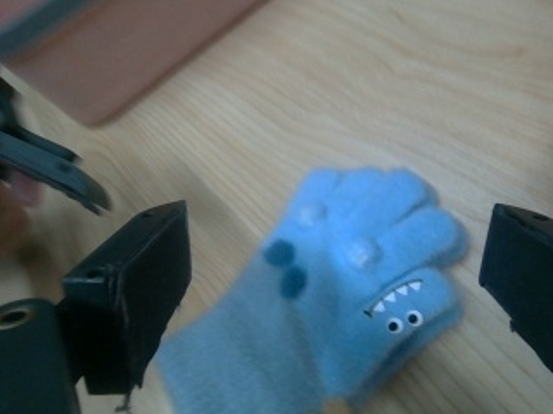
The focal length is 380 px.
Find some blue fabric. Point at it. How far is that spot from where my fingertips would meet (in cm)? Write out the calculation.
Where the fingertips would meet: pixel (328, 228), depth ≈ 11.2 cm
Blue fabric: pixel (341, 301), depth ≈ 15.1 cm
Ahead = object depth - fingertip depth = 15.1 - 11.2 = 3.9 cm
Right of the fingertips ≈ 0.8 cm
Down from the fingertips ≈ 3.1 cm
Straight-line distance = √(ahead² + right² + down²) = √(3.9² + 0.8² + 3.1²) = 5.0 cm
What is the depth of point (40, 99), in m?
0.35
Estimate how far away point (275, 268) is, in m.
0.16
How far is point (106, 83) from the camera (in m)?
0.28
